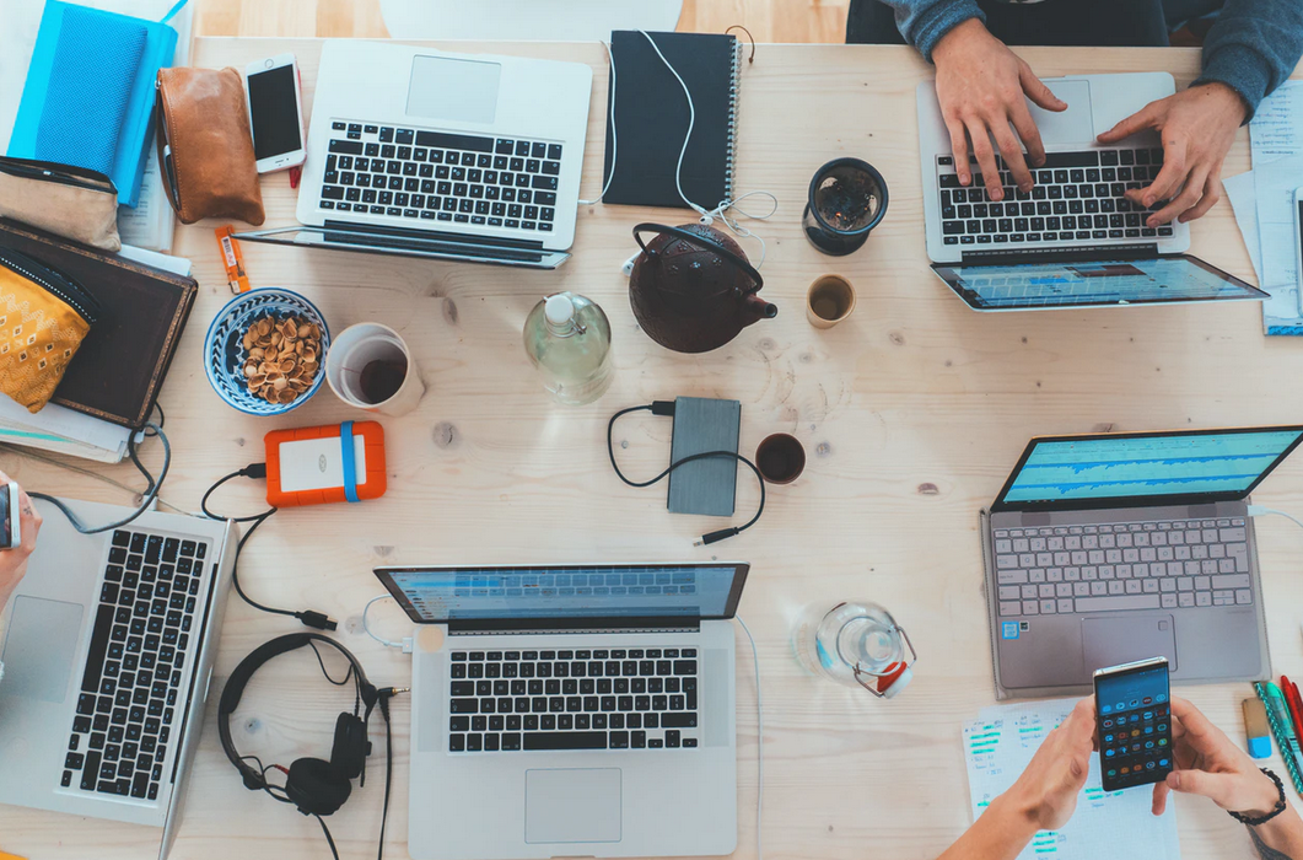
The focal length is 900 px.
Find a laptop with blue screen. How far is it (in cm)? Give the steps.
Location: (1091, 280)
Endpoints: (937, 275), (1265, 294)
Size in the image = √((1265 − 937)² + (294 − 275)²) = 329 px
Actual size ≈ 35.2 cm
Depth = focal length × actual size ÷ size in the image = 900 × 35.2 ÷ 329 = 96.3 cm
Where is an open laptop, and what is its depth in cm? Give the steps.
Location: (442, 154)
Endpoints: (308, 156), (582, 154)
Size in the image = √((582 − 308)² + (156 − 154)²) = 274 px
Actual size ≈ 30.5 cm
Depth = focal length × actual size ÷ size in the image = 900 × 30.5 ÷ 274 = 100.2 cm
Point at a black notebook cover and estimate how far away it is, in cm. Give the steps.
Location: (668, 119)
Endpoints: (663, 205), (679, 33)
Size in the image = √((679 − 663)² + (205 − 33)²) = 173 px
Actual size ≈ 19.9 cm
Depth = focal length × actual size ÷ size in the image = 900 × 19.9 ÷ 173 = 103.5 cm
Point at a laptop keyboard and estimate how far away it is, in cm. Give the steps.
Location: (135, 665)
Endpoints: (107, 793), (162, 537)
Size in the image = √((162 − 107)² + (793 − 537)²) = 262 px
Actual size ≈ 26.7 cm
Depth = focal length × actual size ÷ size in the image = 900 × 26.7 ÷ 262 = 91.7 cm
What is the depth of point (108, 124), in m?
0.990
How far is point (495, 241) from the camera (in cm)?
99.1
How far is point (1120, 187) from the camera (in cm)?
101.2
